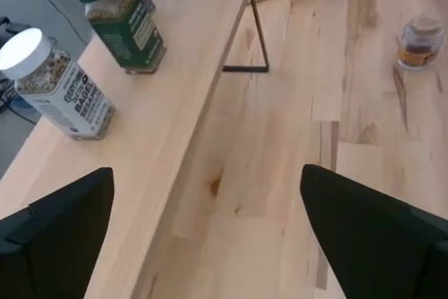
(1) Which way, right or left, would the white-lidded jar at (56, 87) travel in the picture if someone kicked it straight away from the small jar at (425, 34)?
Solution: left
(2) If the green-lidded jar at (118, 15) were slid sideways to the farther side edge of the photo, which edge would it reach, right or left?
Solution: right
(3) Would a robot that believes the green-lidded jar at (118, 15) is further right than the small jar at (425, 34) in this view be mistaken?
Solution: yes
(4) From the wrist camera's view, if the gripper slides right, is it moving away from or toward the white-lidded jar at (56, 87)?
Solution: away from
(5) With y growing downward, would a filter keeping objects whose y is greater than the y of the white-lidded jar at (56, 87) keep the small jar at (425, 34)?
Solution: no
